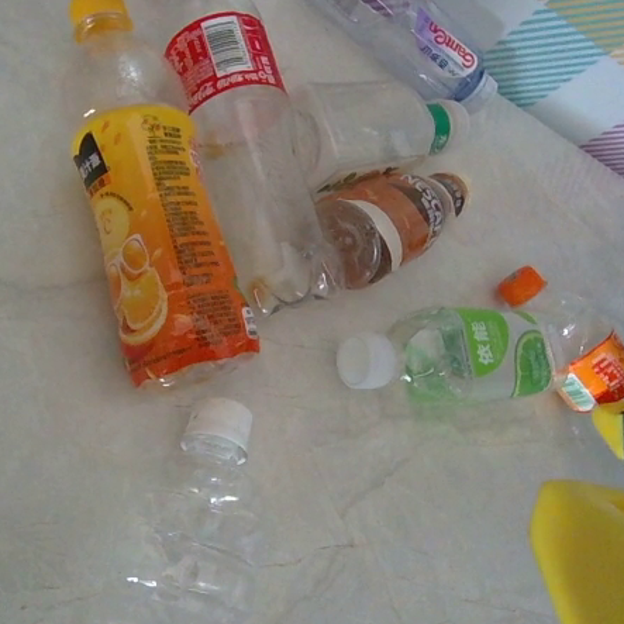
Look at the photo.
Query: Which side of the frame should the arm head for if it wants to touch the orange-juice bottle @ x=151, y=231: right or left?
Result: left
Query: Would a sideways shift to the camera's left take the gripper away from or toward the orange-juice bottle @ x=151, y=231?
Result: toward
